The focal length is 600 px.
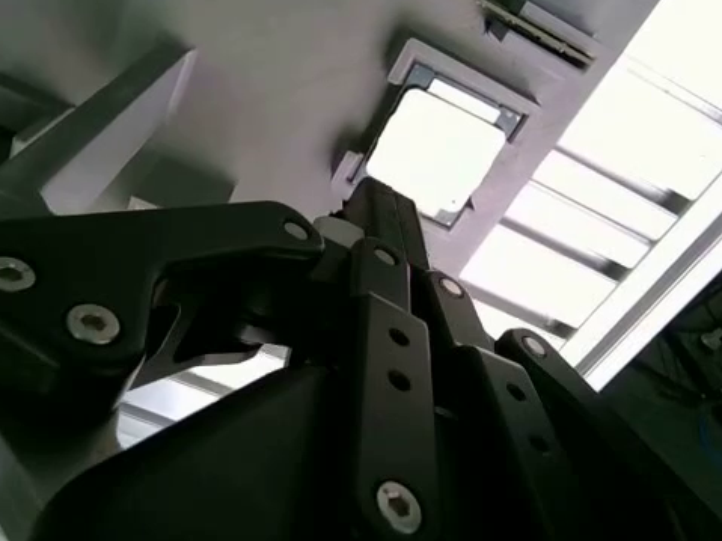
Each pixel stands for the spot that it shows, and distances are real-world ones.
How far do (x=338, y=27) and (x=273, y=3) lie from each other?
0.025 m

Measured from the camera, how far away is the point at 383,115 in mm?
235

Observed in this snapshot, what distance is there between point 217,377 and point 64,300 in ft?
0.847

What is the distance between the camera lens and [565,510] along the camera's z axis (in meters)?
0.074

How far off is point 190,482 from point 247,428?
1.1 centimetres

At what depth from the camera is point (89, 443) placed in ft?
0.230

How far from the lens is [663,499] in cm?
9.0

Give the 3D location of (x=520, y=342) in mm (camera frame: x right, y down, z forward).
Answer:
(31, 14, 119)

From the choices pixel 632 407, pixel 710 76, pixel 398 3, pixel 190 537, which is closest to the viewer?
pixel 190 537

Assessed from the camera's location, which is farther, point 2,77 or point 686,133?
point 686,133

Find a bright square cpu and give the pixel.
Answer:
(442, 151)

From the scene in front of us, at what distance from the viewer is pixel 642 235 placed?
274mm

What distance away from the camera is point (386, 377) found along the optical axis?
0.083 meters

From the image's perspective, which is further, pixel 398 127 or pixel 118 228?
pixel 398 127

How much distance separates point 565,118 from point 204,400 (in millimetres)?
233

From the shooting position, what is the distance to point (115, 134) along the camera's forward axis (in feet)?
0.536

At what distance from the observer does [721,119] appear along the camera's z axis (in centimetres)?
24.4

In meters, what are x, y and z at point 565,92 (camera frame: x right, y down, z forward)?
(0.078, -0.068, 0.230)
